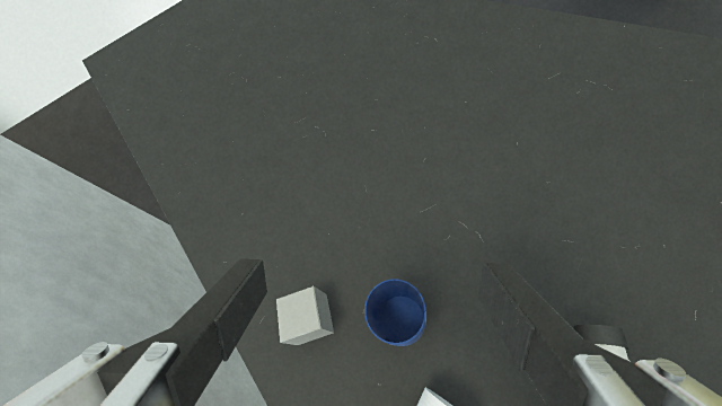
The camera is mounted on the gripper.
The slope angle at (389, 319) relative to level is 0°.
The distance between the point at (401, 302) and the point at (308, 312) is 10 cm.
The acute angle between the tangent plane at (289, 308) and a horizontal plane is 0°.
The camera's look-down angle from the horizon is 56°.
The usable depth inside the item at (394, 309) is 6 cm.
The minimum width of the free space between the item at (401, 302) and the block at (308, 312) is 5 cm.
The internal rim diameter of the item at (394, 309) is 5 cm.
